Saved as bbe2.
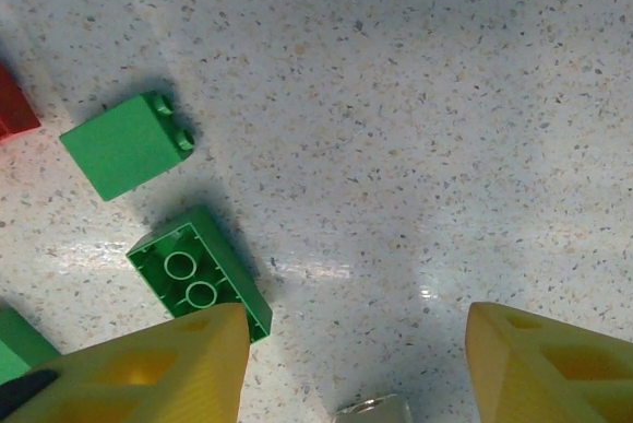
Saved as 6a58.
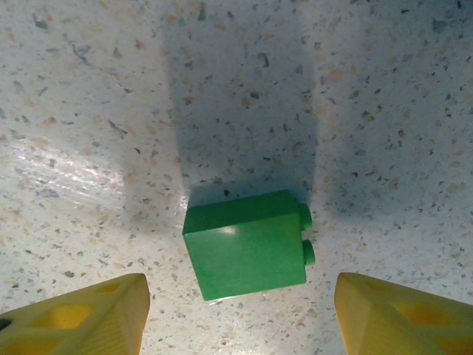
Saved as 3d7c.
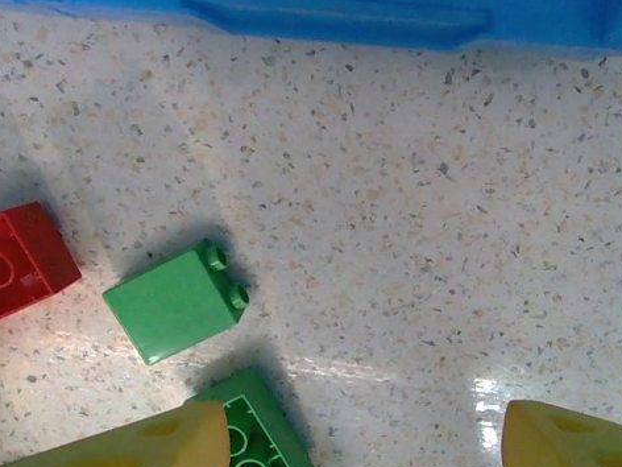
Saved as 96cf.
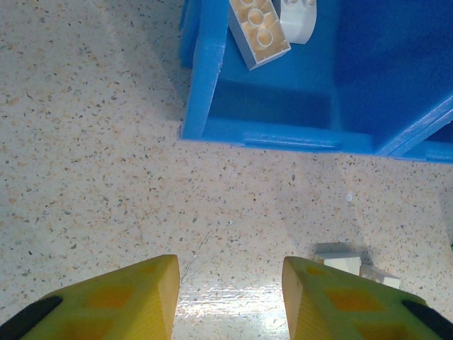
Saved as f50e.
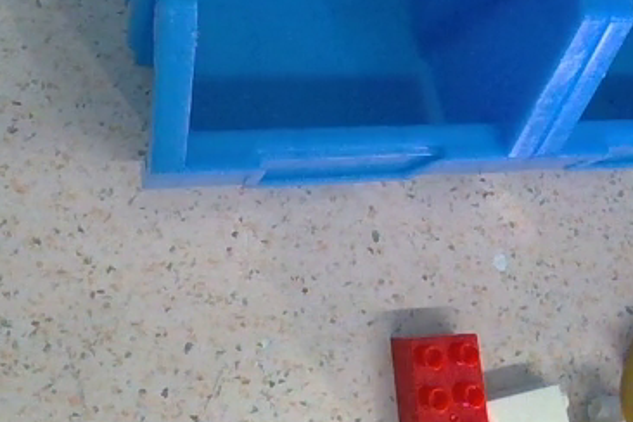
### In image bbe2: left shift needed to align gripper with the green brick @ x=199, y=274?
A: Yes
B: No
A

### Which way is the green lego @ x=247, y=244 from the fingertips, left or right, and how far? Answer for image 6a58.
0.2 centimetres to the right

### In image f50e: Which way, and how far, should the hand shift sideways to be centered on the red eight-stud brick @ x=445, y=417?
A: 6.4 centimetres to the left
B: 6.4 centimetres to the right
B

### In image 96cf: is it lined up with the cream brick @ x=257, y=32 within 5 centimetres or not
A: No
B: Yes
A

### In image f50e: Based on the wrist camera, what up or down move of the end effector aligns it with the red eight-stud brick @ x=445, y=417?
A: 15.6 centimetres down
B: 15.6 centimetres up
A

